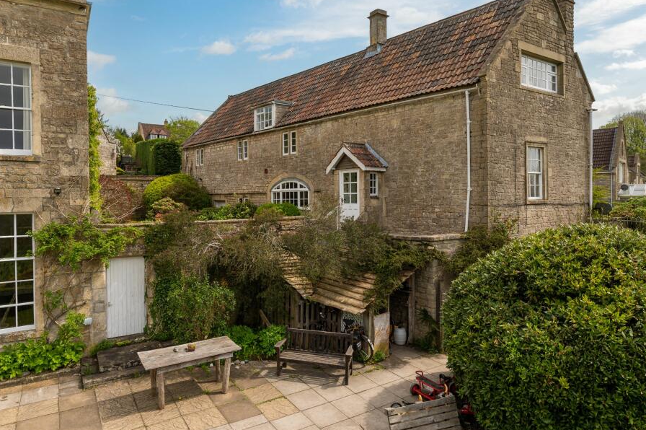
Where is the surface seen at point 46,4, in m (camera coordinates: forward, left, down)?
(8.91, 6.34, -4.82)

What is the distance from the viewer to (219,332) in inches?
376

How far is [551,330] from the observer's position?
5.56 metres

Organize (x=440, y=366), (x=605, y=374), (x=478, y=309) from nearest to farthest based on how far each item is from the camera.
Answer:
(x=605, y=374)
(x=478, y=309)
(x=440, y=366)

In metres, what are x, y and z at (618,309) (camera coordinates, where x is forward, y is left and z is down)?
(5.36, -3.77, 1.20)

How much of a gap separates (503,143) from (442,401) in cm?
938

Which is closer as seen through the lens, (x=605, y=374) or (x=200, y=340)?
(x=605, y=374)

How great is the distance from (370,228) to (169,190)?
16.6 meters

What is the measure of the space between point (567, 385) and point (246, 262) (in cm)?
695

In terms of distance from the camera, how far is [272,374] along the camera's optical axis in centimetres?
911

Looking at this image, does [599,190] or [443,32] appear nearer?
[443,32]

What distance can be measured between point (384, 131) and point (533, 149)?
206 inches

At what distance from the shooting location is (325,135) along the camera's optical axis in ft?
58.2

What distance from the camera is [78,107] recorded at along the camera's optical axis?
929 cm

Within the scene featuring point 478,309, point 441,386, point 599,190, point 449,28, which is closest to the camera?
point 478,309

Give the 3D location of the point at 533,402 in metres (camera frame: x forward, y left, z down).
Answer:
(5.47, -2.74, 2.46)

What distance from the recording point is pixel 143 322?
10707mm

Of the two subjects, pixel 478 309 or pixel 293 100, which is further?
pixel 293 100

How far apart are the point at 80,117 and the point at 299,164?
1071cm

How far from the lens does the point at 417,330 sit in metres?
11.4

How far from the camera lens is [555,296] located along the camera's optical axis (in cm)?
610

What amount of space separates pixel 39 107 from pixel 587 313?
1108 centimetres

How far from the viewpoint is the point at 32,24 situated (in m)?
8.79
